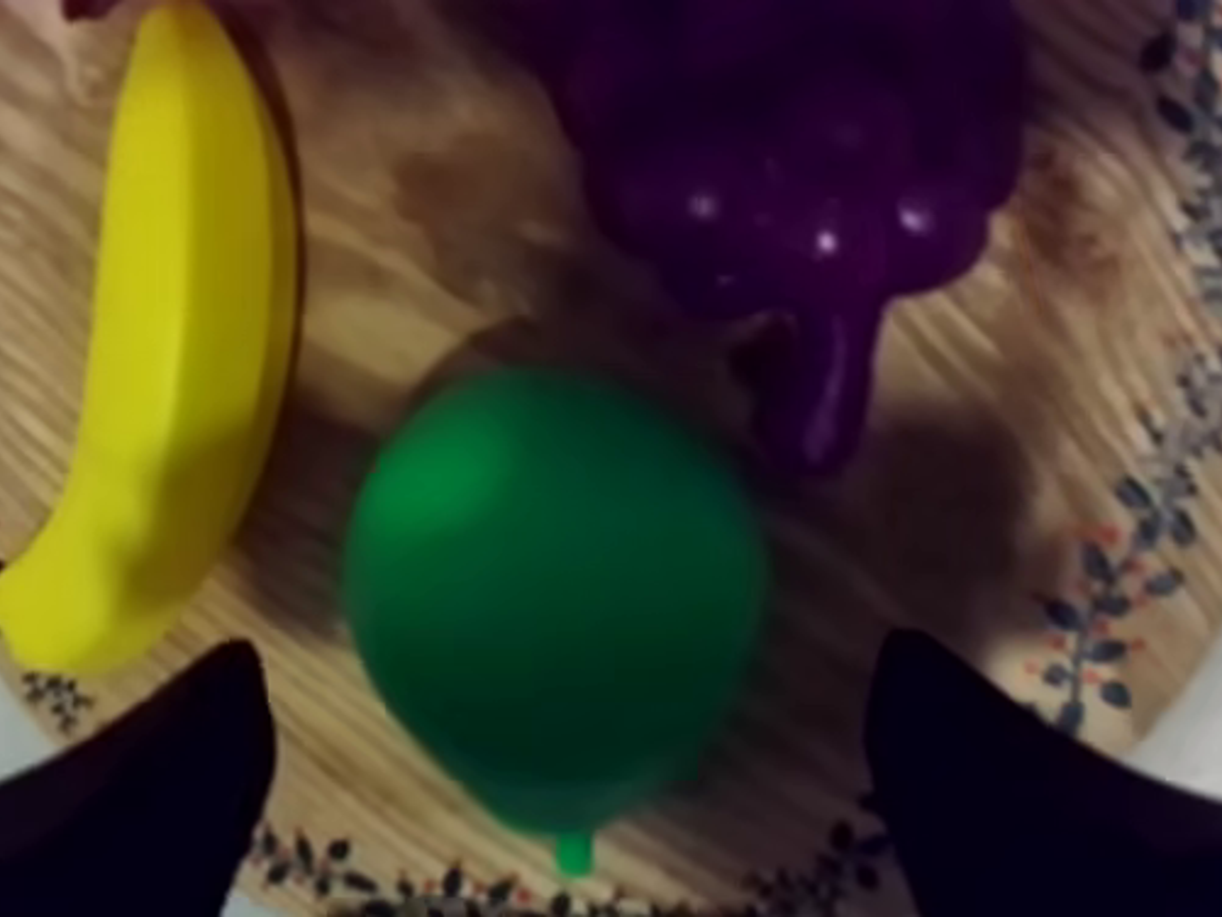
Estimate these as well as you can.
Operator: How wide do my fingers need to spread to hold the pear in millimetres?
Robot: 60 mm
